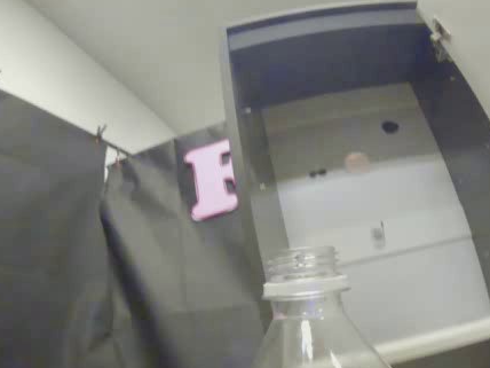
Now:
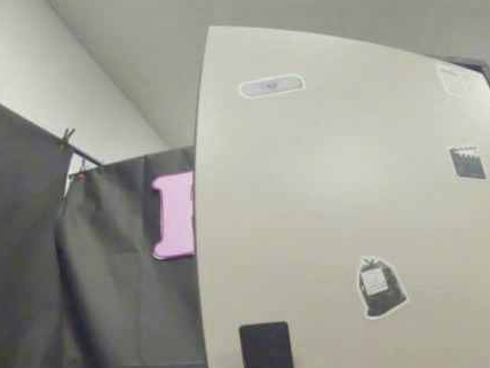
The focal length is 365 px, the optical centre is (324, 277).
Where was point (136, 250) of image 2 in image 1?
[176, 216]
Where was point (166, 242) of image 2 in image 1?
[202, 204]
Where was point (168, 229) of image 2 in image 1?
[203, 194]
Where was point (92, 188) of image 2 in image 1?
[129, 171]
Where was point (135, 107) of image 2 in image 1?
[154, 115]
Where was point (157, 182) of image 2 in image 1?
[188, 157]
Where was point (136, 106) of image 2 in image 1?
[155, 113]
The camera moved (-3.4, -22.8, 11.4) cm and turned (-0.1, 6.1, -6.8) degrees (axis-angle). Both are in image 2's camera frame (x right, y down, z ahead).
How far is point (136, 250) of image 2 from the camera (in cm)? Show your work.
Match in image 1: (176, 216)
Lens distortion: too large to triangulate
Estimated depth ~ 104.7 cm
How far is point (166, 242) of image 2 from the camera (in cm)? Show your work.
Match in image 1: (202, 204)
Lens distortion: too large to triangulate
Estimated depth ~ 107.4 cm
